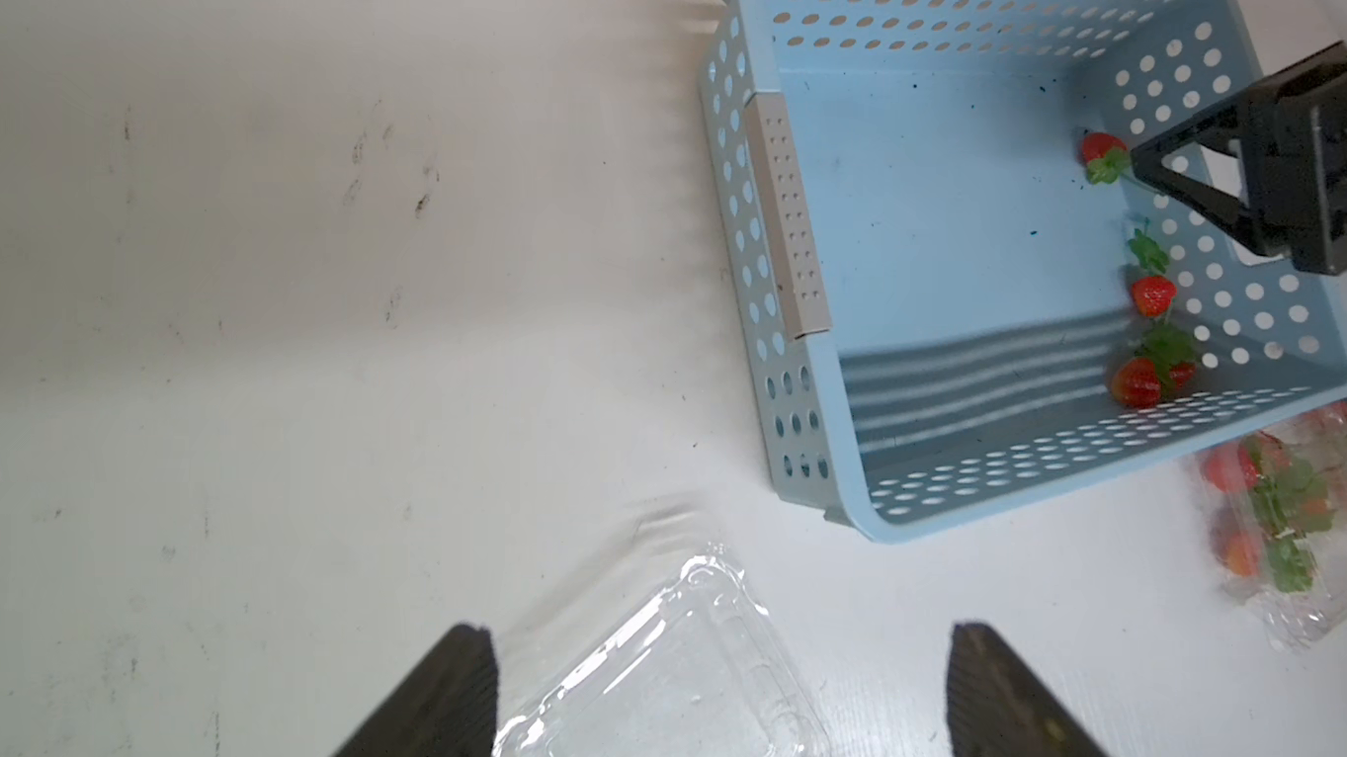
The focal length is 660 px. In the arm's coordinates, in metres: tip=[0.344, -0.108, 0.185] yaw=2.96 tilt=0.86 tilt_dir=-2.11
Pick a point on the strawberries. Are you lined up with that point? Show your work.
Strawberries: at (1152, 294)
Spot straight below the gripper: (552, 571)
Error right in the picture ≈ 0.315 m
Error up in the picture ≈ 0.128 m
Picture right, in the arm's axes = (cos(yaw), sin(yaw)) = (cos(2.96), sin(2.96)) = (-0.984, 0.181)
Picture up, in the arm's axes = (-sin(yaw), cos(yaw)) = (-0.181, -0.984)
Move = error right · picture right + error up · picture up = 0.315 · (-0.984, 0.181) + 0.128 · (-0.181, -0.984) = (-0.333, -0.069) m
Target = tip + move = (0.344, -0.108) + (-0.333, -0.069) = (0.011, -0.177) m
Distance to move = √((-0.333)² + (-0.069)²) = 0.340 m
Lined up (within 0.02 m)? 0.340 ≥ 0.02, so no
